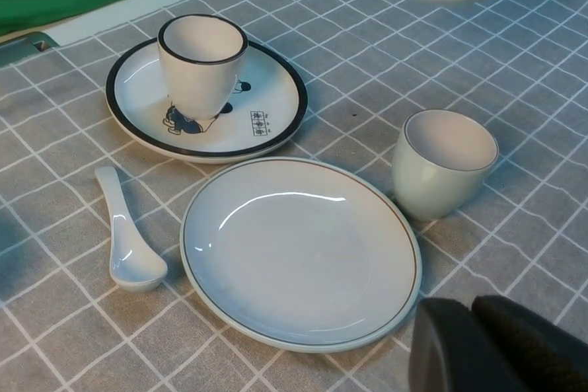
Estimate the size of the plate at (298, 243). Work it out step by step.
Actual size ≈ 18.1 cm
Edges: (181, 225), (419, 285)
Size in pixels = sqrt((419 - 181)^2 + (285 - 225)^2) = 245 px
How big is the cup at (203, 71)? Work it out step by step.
Actual size ≈ 9.2 cm
Edges: (203, 14), (203, 119)
Size in pixels = 119 - 14 = 105 px
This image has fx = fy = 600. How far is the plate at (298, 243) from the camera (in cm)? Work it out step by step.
Distance = focal length * actual size / size in pixels = 600 * 18.1 / 245 = 44.3 cm
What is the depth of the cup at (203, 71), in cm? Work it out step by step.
Distance = focal length * actual size / size in pixels = 600 * 9.2 / 105 = 52.6 cm
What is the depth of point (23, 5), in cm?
61.4
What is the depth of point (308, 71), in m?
0.636
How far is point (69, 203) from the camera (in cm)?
48.0
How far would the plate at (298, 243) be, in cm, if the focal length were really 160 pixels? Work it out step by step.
Distance = focal length * actual size / size in pixels = 160 * 18.1 / 245 = 11.8 cm
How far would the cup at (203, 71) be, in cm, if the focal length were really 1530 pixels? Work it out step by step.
Distance = focal length * actual size / size in pixels = 1530 * 9.2 / 105 = 134.1 cm
